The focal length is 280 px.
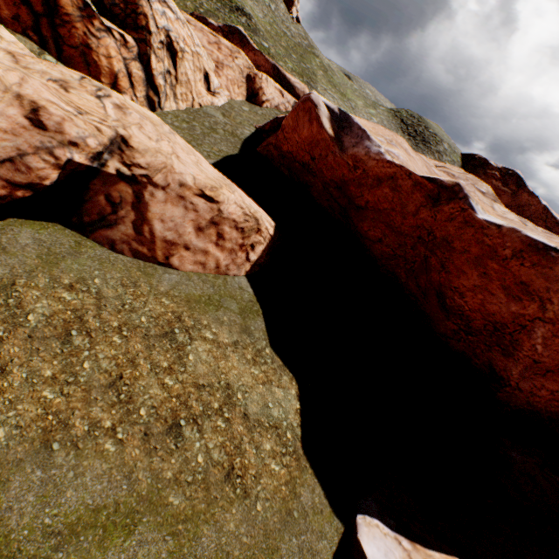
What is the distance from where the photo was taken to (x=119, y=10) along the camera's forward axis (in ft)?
54.6

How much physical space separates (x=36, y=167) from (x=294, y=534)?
45.3 ft

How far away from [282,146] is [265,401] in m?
17.4

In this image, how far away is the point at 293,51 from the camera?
152 feet

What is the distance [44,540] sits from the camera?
591 centimetres

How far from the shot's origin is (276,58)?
1567 inches

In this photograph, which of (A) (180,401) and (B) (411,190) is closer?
(A) (180,401)

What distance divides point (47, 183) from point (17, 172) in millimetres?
770

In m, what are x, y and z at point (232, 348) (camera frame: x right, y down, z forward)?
(-1.78, 2.64, 10.62)

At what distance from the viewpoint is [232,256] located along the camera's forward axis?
12.9 meters

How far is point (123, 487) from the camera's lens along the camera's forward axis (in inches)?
273

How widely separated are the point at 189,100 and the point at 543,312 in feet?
83.2

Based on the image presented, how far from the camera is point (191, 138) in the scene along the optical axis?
18.8 m

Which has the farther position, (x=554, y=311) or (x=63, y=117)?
(x=554, y=311)

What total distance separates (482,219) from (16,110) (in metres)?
17.9

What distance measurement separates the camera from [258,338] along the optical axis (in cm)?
1141

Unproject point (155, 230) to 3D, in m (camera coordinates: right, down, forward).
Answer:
(-5.02, -2.01, 11.36)

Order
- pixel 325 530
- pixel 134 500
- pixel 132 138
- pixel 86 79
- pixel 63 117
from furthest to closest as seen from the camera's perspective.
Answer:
pixel 86 79 > pixel 132 138 > pixel 63 117 > pixel 325 530 > pixel 134 500

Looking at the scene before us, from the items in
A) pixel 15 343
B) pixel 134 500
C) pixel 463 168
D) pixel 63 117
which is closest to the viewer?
pixel 134 500

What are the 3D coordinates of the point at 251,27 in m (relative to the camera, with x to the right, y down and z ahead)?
(-4.05, -37.10, 41.16)

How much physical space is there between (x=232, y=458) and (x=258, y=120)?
26851mm

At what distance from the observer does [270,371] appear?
1072 cm
